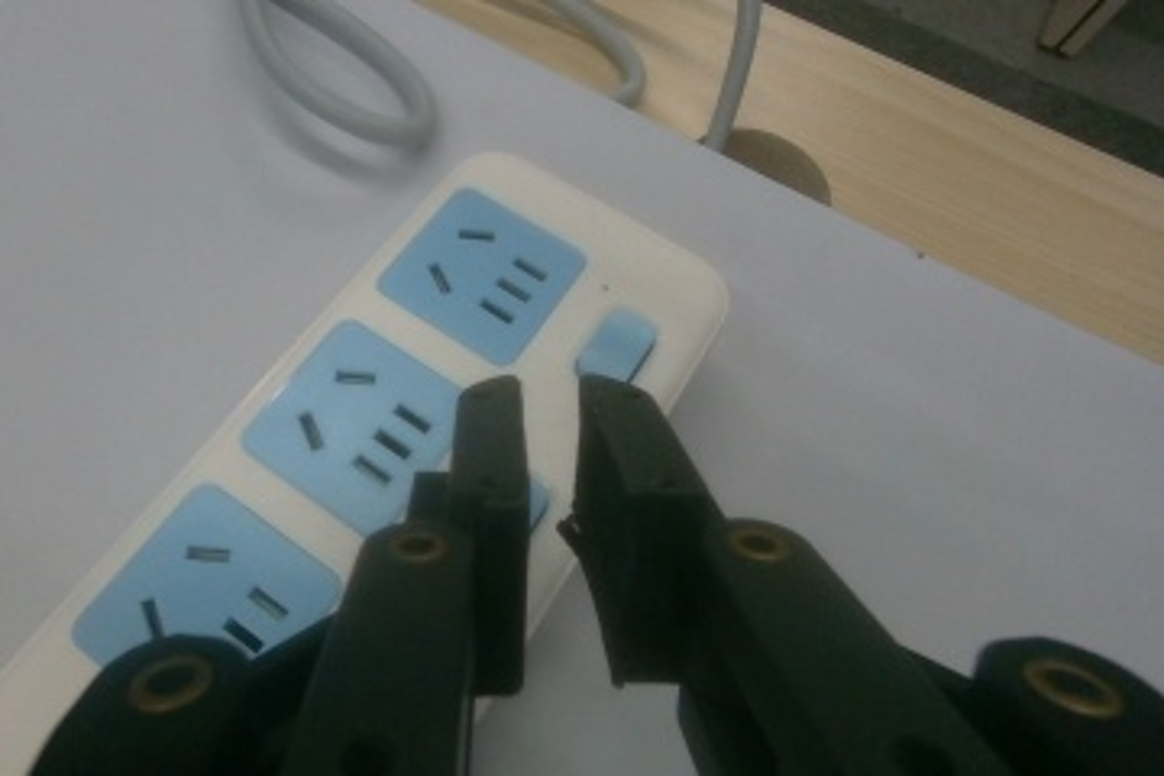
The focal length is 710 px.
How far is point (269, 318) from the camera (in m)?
0.18
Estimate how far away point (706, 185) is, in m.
0.20
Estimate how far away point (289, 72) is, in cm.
19.7
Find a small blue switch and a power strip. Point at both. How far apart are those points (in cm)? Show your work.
Small blue switch: at (619, 347), depth ≈ 14.5 cm
Power strip: at (518, 282), depth ≈ 15.0 cm
Difference in the image plane ≈ 2.5 cm
Depth difference = 15.0 − 14.5 = 0.5 cm
Distance = √(difference in the image plane² + depth difference²) = √(2.5² + 0.5²) = 2.5 cm
